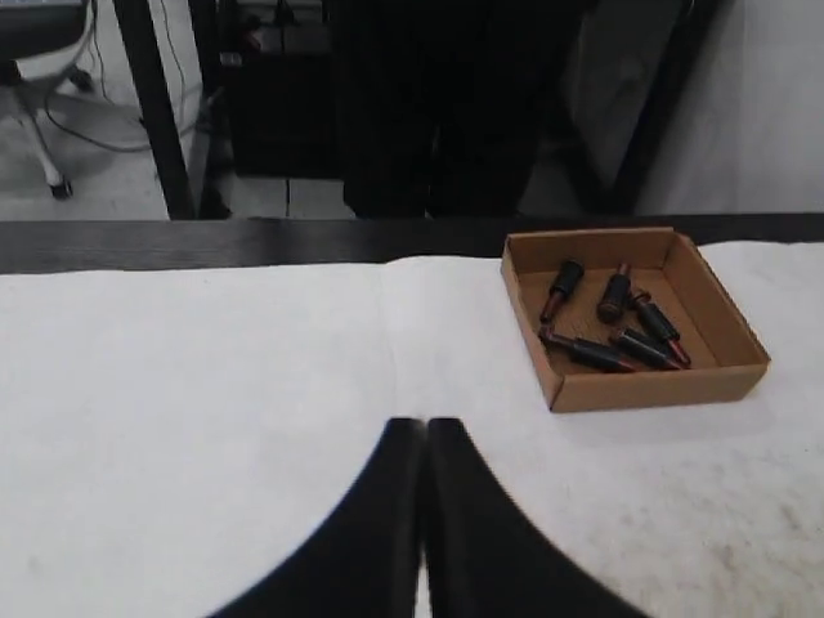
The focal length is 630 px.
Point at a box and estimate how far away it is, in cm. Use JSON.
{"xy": [657, 388], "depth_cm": 44.2}
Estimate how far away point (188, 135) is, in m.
1.823
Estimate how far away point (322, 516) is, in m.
0.388
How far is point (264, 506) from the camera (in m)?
0.390
